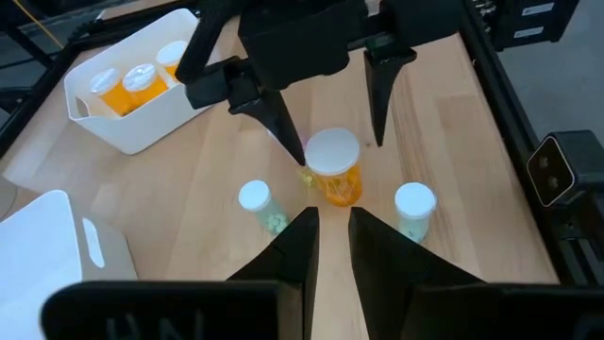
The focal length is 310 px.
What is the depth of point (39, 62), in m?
2.534
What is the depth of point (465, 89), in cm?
33.7
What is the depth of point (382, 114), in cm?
23.3
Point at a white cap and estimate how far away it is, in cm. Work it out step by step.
Position in the image: (332, 150)
Opposite edges: (305, 152), (359, 152)
Size in pixels = 359 - 305 = 54 px
Physical size: about 4.4 cm
Depth = focal length * physical size / size in pixels = 310 * 4.4 / 54 = 25.3 cm
